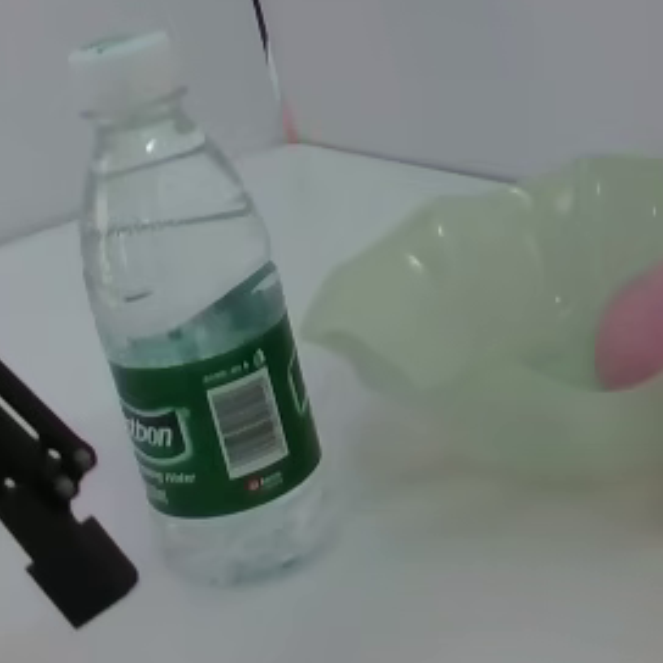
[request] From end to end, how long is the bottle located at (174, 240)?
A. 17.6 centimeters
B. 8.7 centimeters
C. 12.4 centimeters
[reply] A
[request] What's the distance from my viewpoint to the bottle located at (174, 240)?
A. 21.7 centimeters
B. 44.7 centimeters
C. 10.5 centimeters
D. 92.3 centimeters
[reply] B
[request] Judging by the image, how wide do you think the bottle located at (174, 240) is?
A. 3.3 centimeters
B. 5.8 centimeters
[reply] B
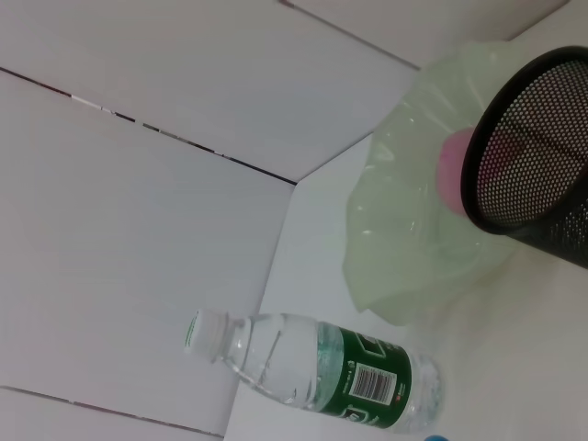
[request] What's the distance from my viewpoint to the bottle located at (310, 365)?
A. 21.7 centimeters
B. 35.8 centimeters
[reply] B
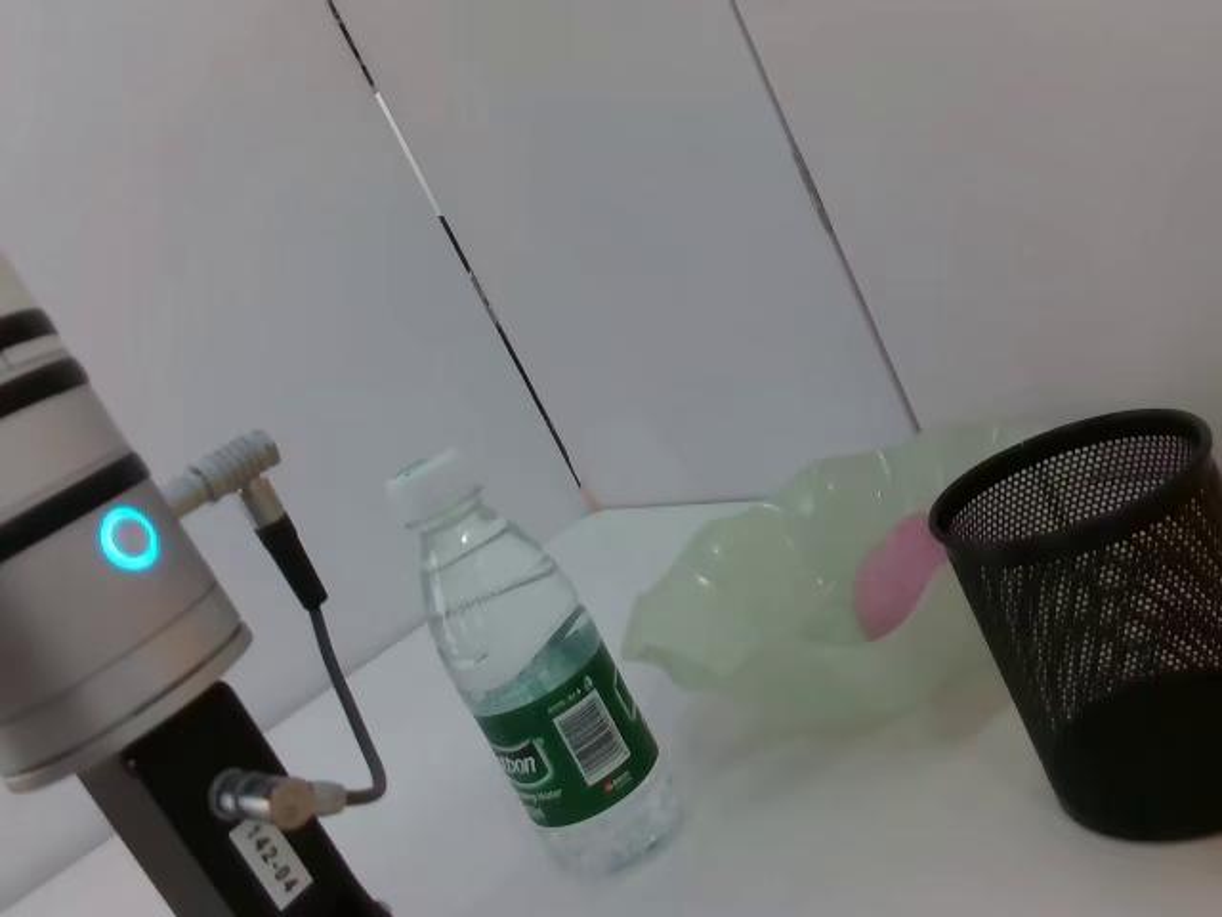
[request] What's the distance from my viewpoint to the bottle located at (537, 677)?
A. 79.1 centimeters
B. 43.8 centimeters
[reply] B
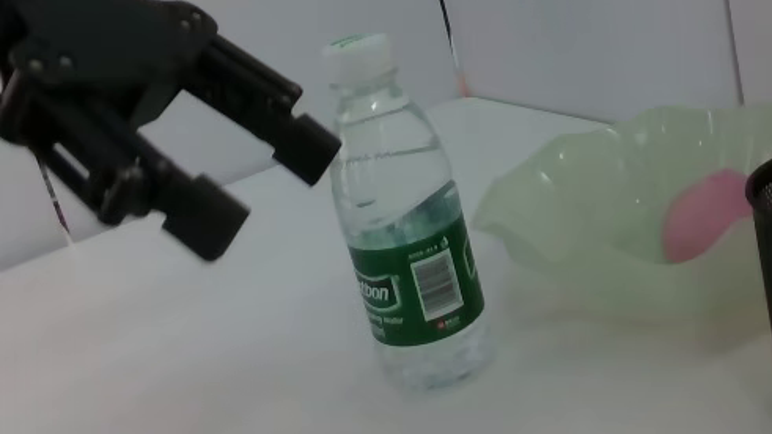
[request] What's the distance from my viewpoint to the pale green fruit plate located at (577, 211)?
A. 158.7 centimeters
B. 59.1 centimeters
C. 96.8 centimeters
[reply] B
